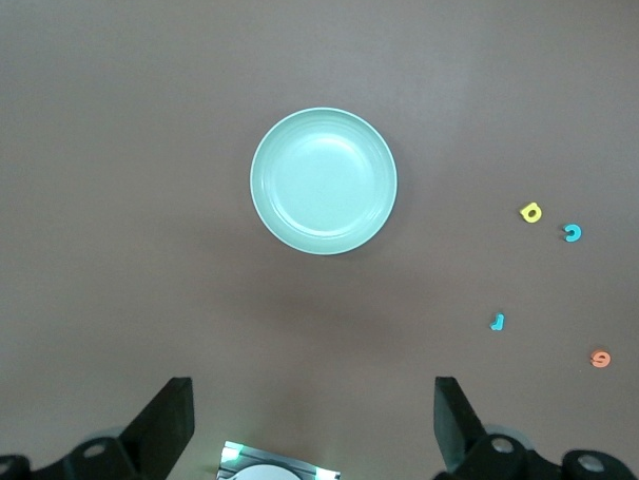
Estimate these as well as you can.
Question: how far till the fingertips are even with the green plate at pixel (324, 168)
Answer: Roughly 41.2 centimeters.

Question: In the hand cam, gripper up or down to aim squarely at the green plate at pixel (324, 168)?
Answer: Up, in its own frame.

